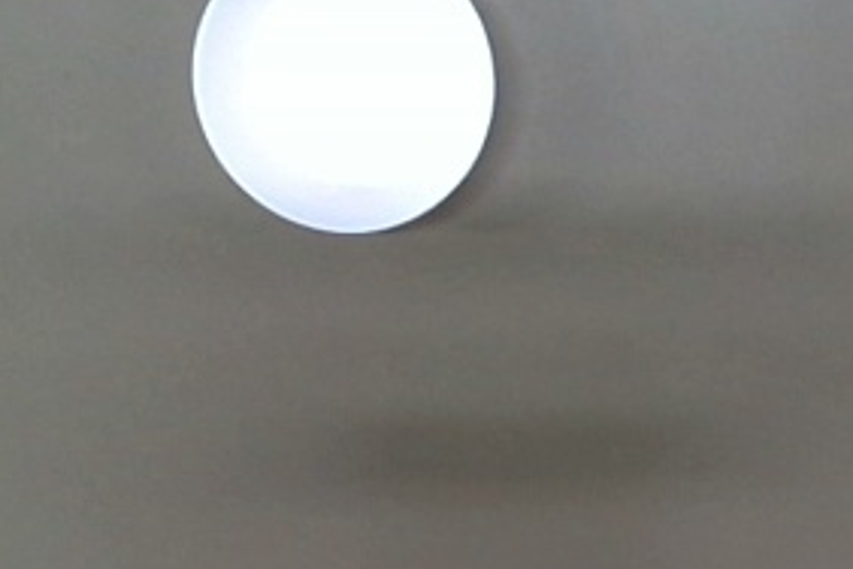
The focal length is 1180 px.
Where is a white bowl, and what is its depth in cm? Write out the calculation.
Pixel: (343, 59)
Edge pixels: (195, 78), (491, 78)
Span in the image = 491 − 195 = 296 px
Actual span ≈ 12.2 cm
Distance from the camera = focal length × actual span / span in the image = 1180 × 12.2 / 296 = 48.6 cm
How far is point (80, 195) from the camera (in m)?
0.515
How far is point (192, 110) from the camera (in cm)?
50.3
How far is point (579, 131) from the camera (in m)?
0.503
